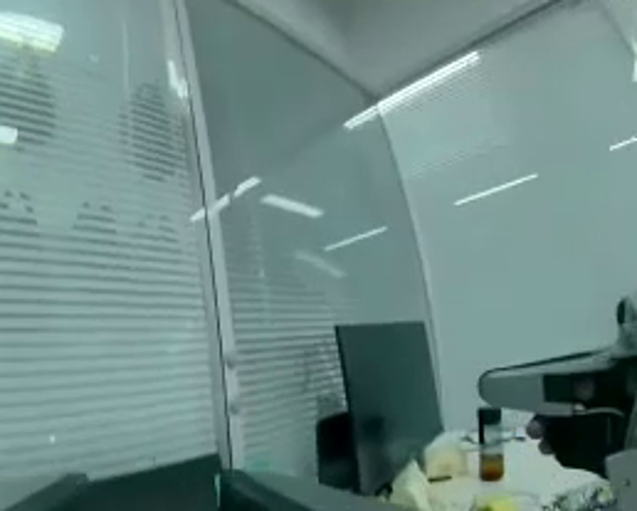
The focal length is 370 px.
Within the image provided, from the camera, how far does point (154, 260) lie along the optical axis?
712 mm

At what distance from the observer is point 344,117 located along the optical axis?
5.658 ft

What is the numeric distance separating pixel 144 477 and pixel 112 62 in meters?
0.928

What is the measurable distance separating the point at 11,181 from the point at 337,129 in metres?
1.324

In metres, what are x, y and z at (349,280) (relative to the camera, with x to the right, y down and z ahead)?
(0.105, 0.082, 1.325)

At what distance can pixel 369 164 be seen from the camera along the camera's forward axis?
177.5 centimetres

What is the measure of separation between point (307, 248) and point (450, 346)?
1.034 meters

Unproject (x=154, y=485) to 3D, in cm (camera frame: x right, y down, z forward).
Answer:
(-24.2, 38.3, 50.5)

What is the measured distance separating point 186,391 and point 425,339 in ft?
3.058

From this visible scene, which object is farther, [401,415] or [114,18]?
[401,415]

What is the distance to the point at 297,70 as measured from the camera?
4.996 feet

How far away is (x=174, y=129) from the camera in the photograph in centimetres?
86.8

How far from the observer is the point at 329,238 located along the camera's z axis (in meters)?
1.291

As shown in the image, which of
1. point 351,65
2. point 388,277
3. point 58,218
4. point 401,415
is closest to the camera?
point 58,218

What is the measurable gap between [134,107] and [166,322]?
521 millimetres

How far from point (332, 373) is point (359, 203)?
0.723m

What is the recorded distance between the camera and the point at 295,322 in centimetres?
101.6

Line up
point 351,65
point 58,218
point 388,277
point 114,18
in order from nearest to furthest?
1. point 58,218
2. point 114,18
3. point 388,277
4. point 351,65

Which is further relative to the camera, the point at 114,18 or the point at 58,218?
the point at 114,18

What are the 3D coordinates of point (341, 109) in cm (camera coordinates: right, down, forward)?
(12.9, -65.1, 173.3)

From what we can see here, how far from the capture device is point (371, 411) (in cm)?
90.6

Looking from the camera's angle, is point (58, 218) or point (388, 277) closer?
point (58, 218)

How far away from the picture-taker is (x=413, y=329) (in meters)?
1.288
